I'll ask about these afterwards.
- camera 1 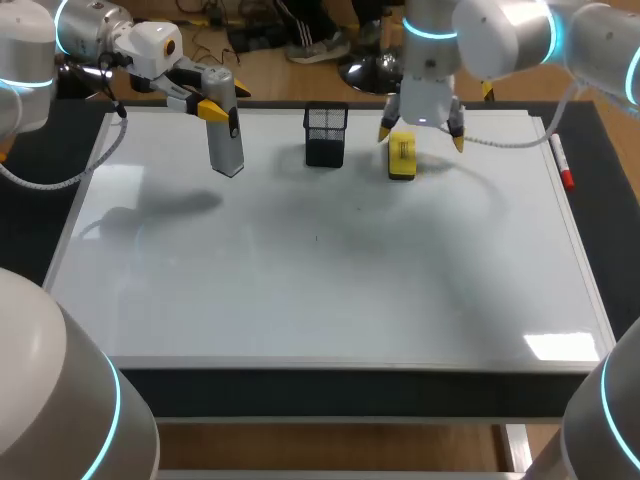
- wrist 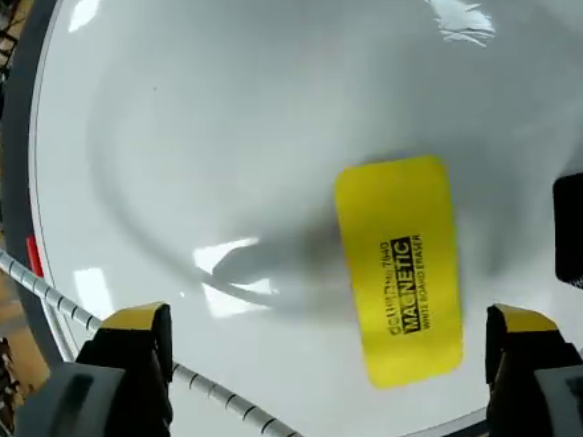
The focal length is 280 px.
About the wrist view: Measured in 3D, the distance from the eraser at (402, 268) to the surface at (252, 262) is eight centimetres.
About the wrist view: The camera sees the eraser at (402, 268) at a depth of eleven centimetres.
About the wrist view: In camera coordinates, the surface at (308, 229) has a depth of fourteen centimetres.
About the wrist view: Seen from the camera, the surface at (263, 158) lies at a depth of fourteen centimetres.
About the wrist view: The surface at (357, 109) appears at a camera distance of thirteen centimetres.
